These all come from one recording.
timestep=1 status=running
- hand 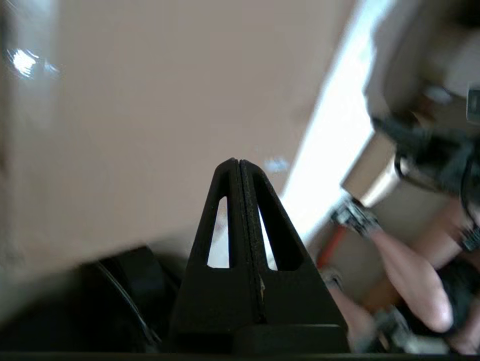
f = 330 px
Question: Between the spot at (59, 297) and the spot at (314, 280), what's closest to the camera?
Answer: The spot at (314, 280).

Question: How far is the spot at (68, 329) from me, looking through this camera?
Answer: Approx. 0.428 m.

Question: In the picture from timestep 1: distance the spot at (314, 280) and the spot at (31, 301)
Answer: Approx. 0.492 m.

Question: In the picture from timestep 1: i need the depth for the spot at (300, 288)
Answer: Approx. 0.081 m.

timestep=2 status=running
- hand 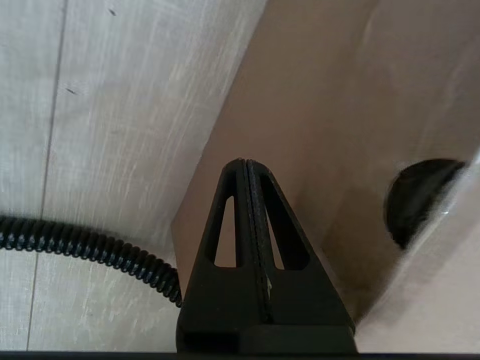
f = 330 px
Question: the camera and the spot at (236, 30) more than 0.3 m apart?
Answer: No.

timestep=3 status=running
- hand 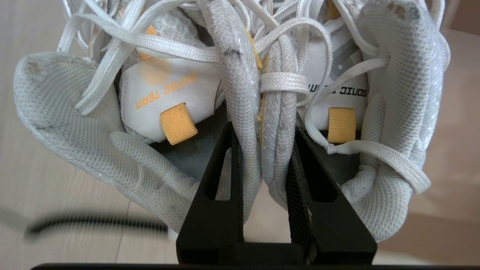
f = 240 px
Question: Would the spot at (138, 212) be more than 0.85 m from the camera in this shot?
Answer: No.

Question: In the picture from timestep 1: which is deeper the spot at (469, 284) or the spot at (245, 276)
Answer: The spot at (469, 284).

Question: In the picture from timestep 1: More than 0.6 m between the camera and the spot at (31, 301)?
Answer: No.

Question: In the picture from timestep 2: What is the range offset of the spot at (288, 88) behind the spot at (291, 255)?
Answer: Approx. 0.057 m.

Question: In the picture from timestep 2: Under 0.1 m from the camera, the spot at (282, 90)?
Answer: No.

